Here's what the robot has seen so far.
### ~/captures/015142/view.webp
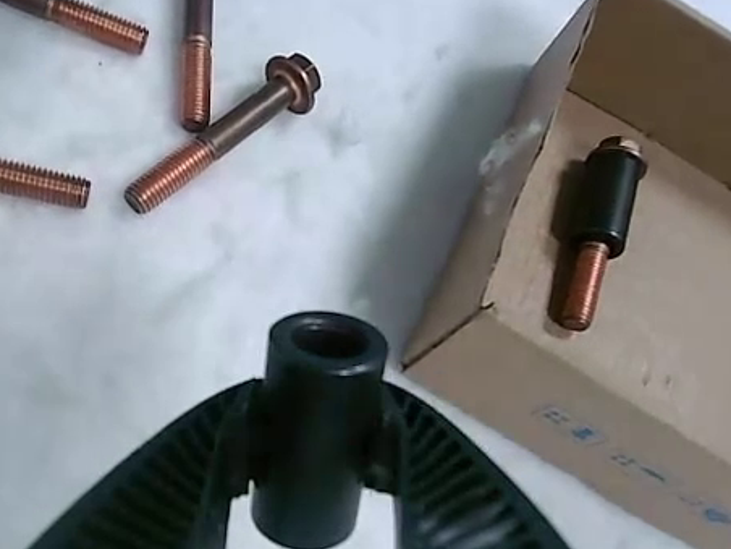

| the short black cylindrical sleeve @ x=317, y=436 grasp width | 2 cm. |
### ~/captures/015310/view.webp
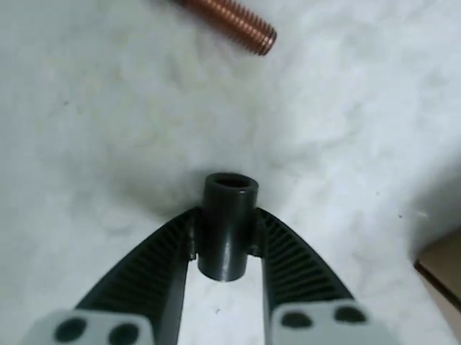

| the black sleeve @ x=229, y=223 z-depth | 11 cm. |
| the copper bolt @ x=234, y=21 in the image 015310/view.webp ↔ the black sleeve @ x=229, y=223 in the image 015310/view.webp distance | 6 cm. |
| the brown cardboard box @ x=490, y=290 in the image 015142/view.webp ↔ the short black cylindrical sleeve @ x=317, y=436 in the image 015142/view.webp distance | 8 cm. |
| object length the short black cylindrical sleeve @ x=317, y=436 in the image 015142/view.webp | 4 cm. |
